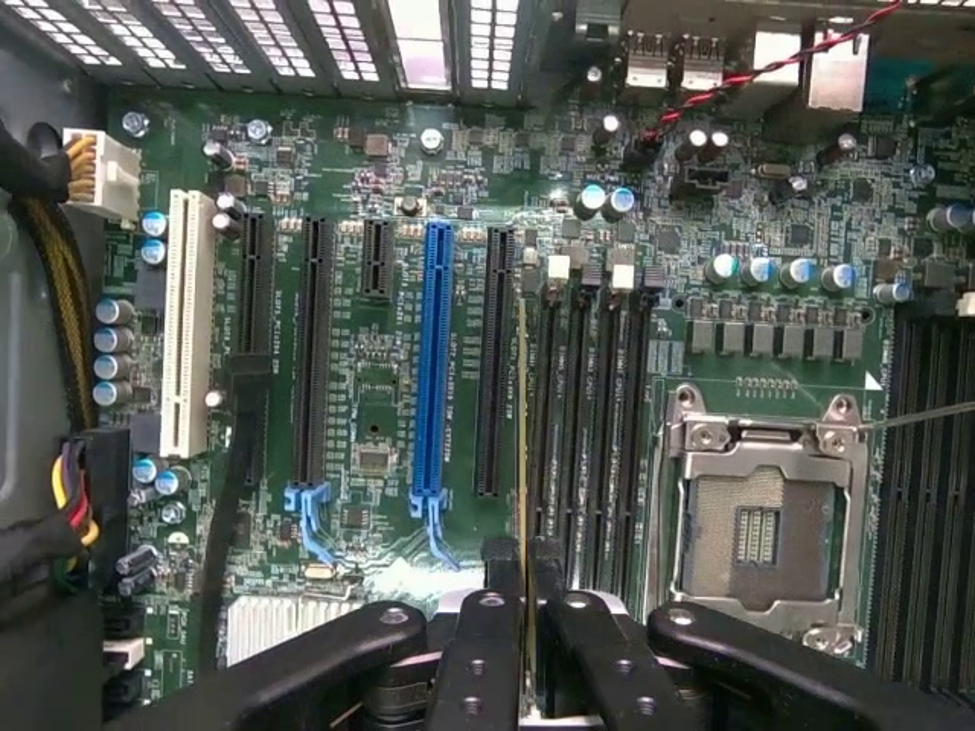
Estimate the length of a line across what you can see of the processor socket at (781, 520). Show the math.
True size ≈ 6.6 cm
Edge pixels: (678, 517), (863, 523)
Size in the image = √((863 − 678)² + (523 − 517)²) = 185 px
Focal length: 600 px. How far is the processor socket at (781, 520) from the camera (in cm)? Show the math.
Distance = focal length × true size / size in the image = 600 × 6.6 / 185 = 21.4 cm
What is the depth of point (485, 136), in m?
0.205
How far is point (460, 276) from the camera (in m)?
0.206
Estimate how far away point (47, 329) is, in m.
0.190
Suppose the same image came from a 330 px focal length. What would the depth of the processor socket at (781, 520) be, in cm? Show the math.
Distance = focal length × true size / size in the image = 330 × 6.6 / 185 = 11.8 cm
